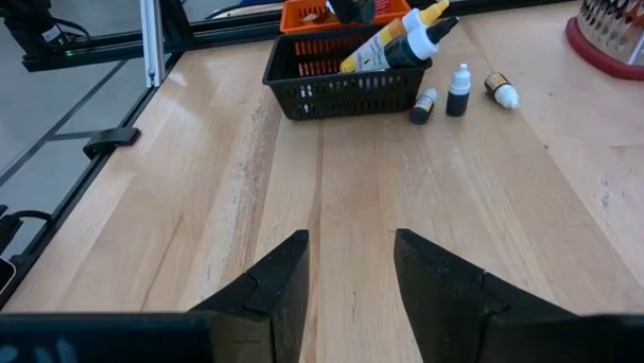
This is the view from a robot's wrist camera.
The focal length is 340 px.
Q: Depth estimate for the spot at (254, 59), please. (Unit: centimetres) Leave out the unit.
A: 50.4
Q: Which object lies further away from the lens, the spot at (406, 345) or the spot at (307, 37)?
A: spot at (307, 37)
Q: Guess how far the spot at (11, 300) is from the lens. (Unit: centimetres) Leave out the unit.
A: 25.2
